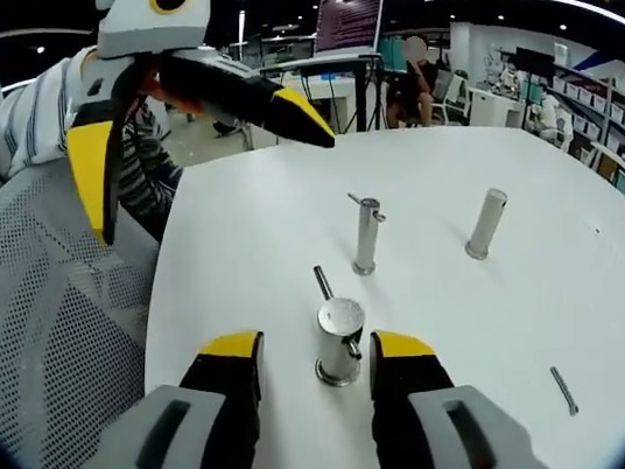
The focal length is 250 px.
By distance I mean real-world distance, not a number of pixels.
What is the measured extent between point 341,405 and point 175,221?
272mm

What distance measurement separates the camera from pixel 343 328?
9.0 centimetres

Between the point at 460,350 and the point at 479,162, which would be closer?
the point at 460,350

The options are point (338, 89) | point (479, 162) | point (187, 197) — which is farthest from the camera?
point (338, 89)

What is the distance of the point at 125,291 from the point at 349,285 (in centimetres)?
20.5

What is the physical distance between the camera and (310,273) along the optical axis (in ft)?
0.653

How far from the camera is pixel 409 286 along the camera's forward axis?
7.08 inches

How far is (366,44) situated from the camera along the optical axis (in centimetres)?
45.7

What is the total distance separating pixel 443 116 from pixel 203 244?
2568 millimetres

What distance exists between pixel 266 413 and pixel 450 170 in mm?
387

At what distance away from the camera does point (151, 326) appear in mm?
159

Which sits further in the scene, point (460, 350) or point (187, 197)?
point (187, 197)

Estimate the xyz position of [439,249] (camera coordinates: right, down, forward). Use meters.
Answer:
(0.117, 0.014, 0.209)

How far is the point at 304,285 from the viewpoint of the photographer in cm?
18.9

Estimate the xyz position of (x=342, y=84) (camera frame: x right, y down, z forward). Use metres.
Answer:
(0.248, -1.188, 1.706)

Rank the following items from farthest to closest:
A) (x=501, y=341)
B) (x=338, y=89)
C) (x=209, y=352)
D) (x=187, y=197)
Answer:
(x=338, y=89), (x=187, y=197), (x=501, y=341), (x=209, y=352)

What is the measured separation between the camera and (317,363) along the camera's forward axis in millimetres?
135

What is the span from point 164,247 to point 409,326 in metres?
0.247

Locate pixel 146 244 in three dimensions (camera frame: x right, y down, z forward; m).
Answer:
(-0.184, 0.013, 0.230)

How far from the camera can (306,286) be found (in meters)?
0.189

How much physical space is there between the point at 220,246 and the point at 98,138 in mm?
166

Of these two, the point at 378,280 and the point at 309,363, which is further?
the point at 378,280

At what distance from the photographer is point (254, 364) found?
8.4 cm
